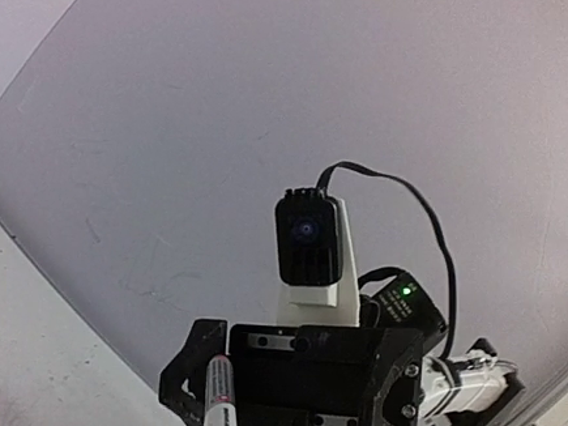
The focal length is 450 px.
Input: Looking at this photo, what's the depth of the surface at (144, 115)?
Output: The camera is 665 millimeters from the surface at (144, 115).
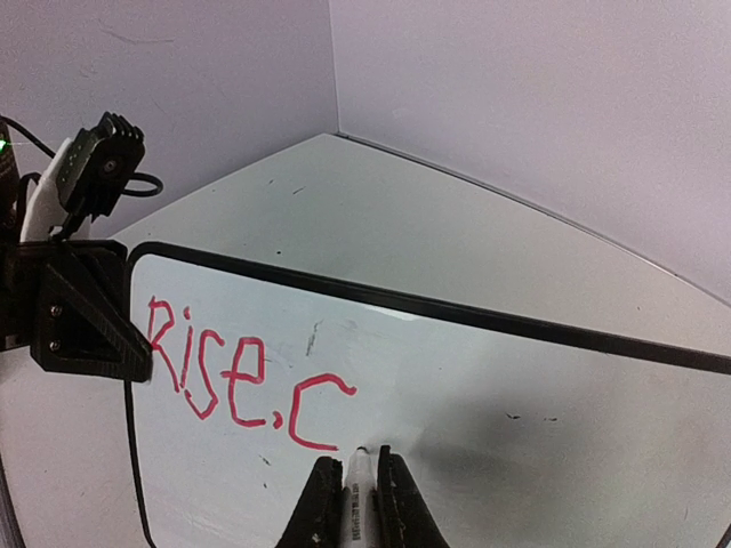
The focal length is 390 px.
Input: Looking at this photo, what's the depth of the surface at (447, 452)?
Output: The camera is 125 millimeters from the surface at (447, 452).
